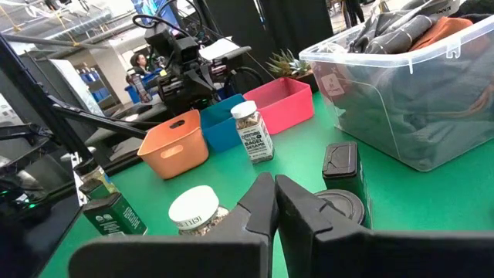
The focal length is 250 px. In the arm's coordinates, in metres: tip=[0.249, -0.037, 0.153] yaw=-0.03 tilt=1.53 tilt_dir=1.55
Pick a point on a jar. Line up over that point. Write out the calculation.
Jar: at (196, 212)
Spot straight below the gripper: below the picture
Gap right in the picture ~ -0.080 m
Gap up in the picture ~ 0.079 m
Picture right, in the arm's axes = (cos(yaw), sin(yaw)) = (cos(-0.03), sin(-0.03)) = (1.000, -0.030)
Picture up, in the arm's axes = (-sin(yaw), cos(yaw)) = (0.030, 1.000)
Move = gap right * picture right + gap up * picture up = -0.080 * (1.000, -0.030) + 0.079 * (0.030, 1.000) = (-0.078, 0.081) m
Target = tip + move = (0.249, -0.037) + (-0.078, 0.081) = (0.171, 0.044) m
Distance to move = sqrt((-0.078)**2 + 0.081**2) = 0.112 m
Already lined up (within 0.02 m)? 0.112 >= 0.02, so no
